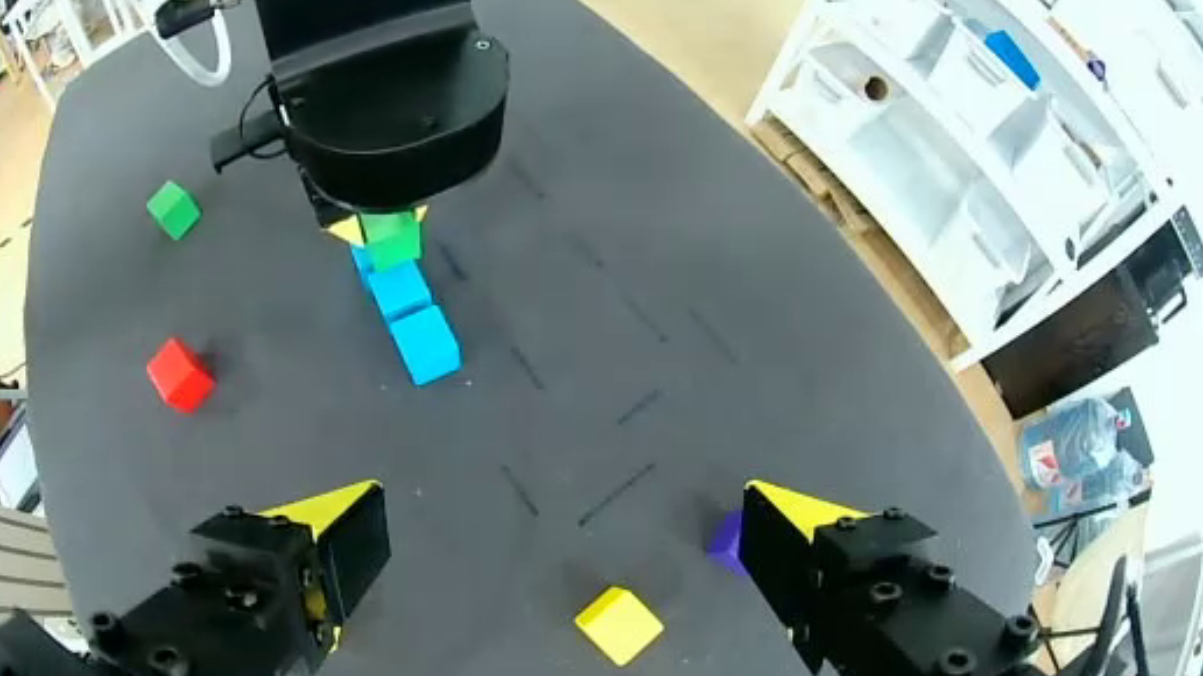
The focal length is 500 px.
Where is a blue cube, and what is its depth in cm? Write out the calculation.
Position in the image: (423, 339)
Opposite edges: (412, 313), (441, 377)
Span in pixels = sqrt((441 - 412)^2 + (377 - 313)^2) = 70 px
Actual span ≈ 3.9 cm
Depth = focal length * actual span / span in pixels = 500 * 3.9 / 70 = 27.9 cm
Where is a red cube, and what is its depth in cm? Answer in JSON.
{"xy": [180, 378], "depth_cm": 21.6}
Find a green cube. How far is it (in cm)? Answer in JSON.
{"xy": [176, 210], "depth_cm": 26.8}
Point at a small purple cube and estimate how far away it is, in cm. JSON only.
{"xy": [723, 544], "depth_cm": 24.7}
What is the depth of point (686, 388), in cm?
30.0
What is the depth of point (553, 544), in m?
0.25
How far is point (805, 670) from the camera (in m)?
0.23
